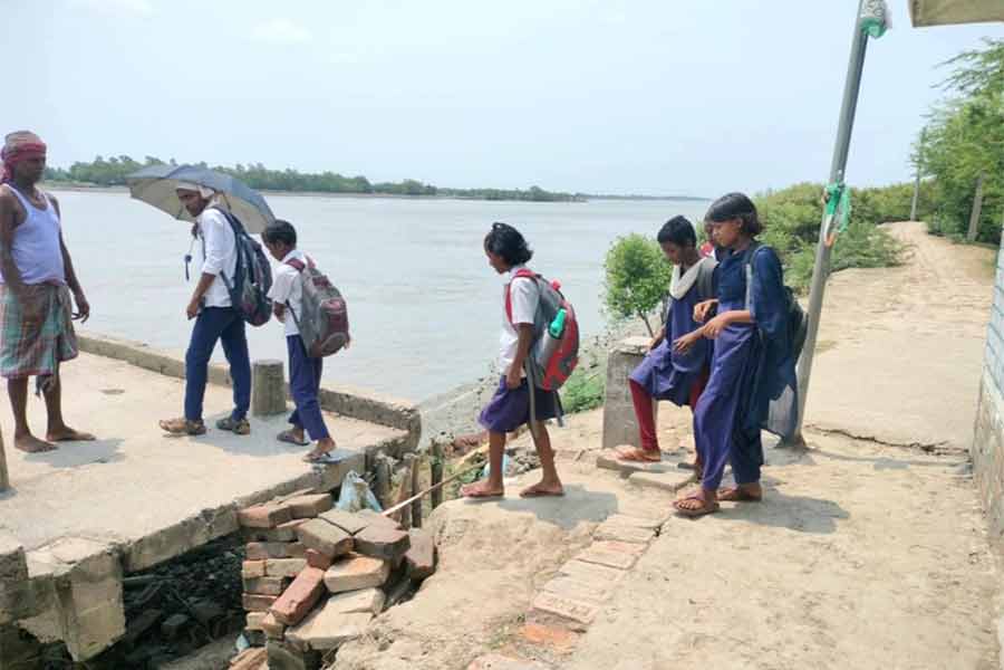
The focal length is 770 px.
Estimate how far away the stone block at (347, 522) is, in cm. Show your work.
Edge pixels: (318, 516), (370, 522)
Real size ~ 28.5 cm
Size in the image = sqrt((370 - 318)**2 + (522 - 516)**2) = 52 px
Depth = focal length * real size / size in the image = 770 * 28.5 / 52 = 422.0 cm
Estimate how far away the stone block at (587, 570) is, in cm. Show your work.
Edge pixels: (562, 566), (619, 579)
Real size ~ 27.2 cm
Size in the image = sqrt((619 - 562)**2 + (579 - 566)**2) = 58 px
Depth = focal length * real size / size in the image = 770 * 27.2 / 58 = 361.1 cm
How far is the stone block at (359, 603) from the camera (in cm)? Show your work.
Edge pixels: (327, 600), (385, 601)
Real size ~ 27.7 cm
Size in the image = sqrt((385 - 327)**2 + (601 - 600)**2) = 58 px
Depth = focal length * real size / size in the image = 770 * 27.7 / 58 = 367.7 cm
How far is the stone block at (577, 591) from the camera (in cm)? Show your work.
Edge pixels: (545, 584), (609, 594)
Real size ~ 28.1 cm
Size in the image = sqrt((609 - 545)**2 + (594 - 584)**2) = 65 px
Depth = focal length * real size / size in the image = 770 * 28.1 / 65 = 332.9 cm
